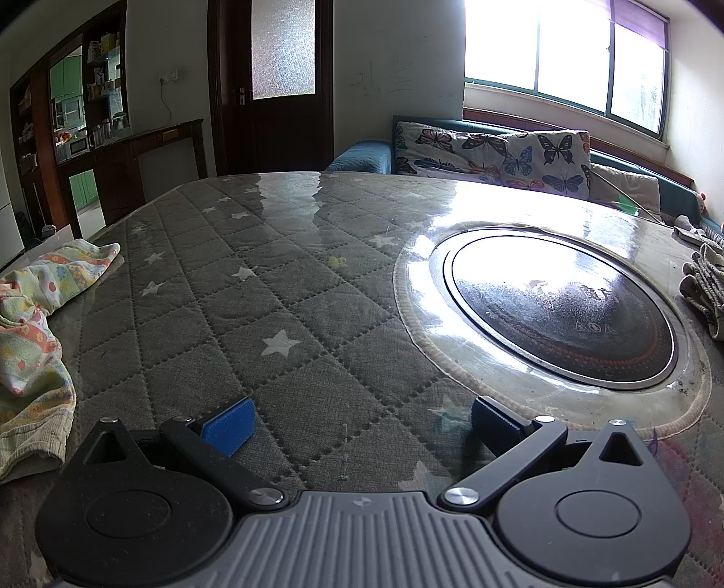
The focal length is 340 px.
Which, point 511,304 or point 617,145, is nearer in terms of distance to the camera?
point 511,304

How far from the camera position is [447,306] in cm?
24.4

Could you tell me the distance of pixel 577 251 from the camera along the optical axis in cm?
34.2

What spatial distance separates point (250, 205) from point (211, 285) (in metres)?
0.210

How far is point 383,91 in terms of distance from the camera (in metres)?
1.685

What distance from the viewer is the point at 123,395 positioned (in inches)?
6.53

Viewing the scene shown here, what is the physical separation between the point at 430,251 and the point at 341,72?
1974 millimetres

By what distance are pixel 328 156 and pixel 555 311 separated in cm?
205.1

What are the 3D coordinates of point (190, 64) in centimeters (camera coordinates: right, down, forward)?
(-124.2, -182.4, 164.4)

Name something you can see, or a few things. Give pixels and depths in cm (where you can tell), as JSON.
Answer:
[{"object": "round black cooktop", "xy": [562, 311], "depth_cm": 24.3}, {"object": "pastel patterned garment", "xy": [32, 326]}, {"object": "dotted garment", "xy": [706, 290]}]

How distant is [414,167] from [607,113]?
81.40 inches

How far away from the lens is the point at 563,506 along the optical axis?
5.1cm

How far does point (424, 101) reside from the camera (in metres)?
1.686

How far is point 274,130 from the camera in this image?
2.101 meters

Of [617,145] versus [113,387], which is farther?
[617,145]

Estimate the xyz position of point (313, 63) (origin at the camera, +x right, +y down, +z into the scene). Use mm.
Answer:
(-352, -1789, 1832)

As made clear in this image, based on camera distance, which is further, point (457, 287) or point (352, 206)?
point (352, 206)

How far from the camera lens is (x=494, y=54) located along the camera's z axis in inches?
73.85
